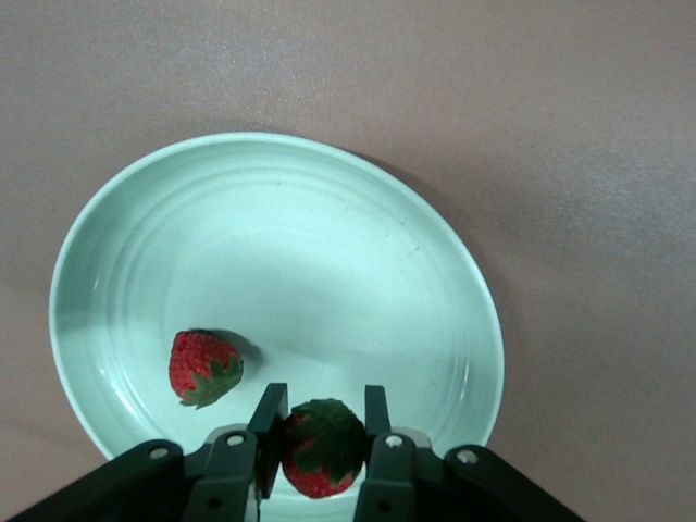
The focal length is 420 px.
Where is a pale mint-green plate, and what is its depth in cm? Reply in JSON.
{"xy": [278, 239], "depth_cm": 18.7}
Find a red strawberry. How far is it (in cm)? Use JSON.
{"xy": [207, 367], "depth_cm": 18.0}
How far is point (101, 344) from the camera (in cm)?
20.2
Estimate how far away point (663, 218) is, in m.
0.170
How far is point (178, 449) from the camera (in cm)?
11.2
